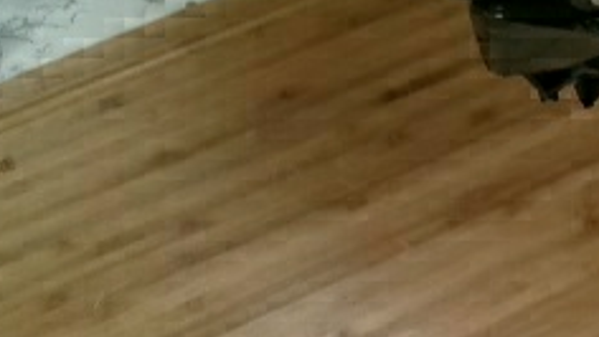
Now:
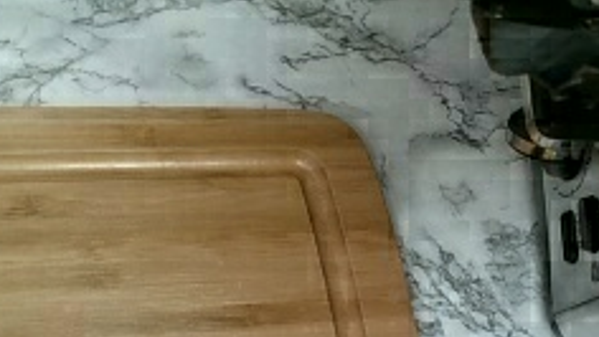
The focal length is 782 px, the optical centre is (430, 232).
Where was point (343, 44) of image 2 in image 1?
out of view
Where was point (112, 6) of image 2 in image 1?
out of view
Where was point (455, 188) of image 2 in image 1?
out of view
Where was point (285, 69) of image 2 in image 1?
out of view
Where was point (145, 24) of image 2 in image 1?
out of view
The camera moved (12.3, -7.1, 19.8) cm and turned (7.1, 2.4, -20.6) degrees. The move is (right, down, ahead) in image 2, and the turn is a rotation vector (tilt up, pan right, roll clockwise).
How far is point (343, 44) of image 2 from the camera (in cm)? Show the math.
In image 1: out of view, so can't triangulate
Estimated depth ≈ 29.1 cm
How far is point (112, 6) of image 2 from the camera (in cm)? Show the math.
In image 1: out of view, so can't triangulate
Estimated depth ≈ 27.5 cm
